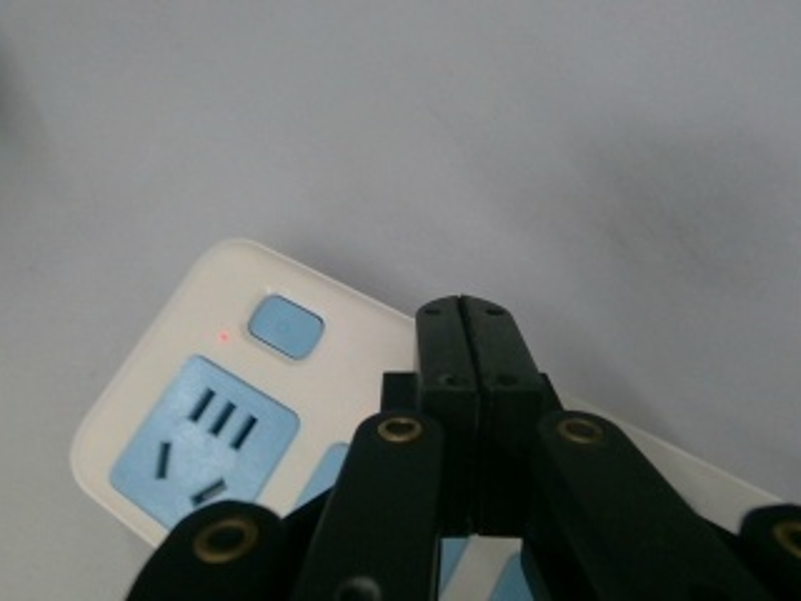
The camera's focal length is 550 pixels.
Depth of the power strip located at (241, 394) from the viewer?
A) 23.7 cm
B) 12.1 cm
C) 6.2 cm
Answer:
B
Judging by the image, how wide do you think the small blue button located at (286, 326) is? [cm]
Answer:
1.0 cm.
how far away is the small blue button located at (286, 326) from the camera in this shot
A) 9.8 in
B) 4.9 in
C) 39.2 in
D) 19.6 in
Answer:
B
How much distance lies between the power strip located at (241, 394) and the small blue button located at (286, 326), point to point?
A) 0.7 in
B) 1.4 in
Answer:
A
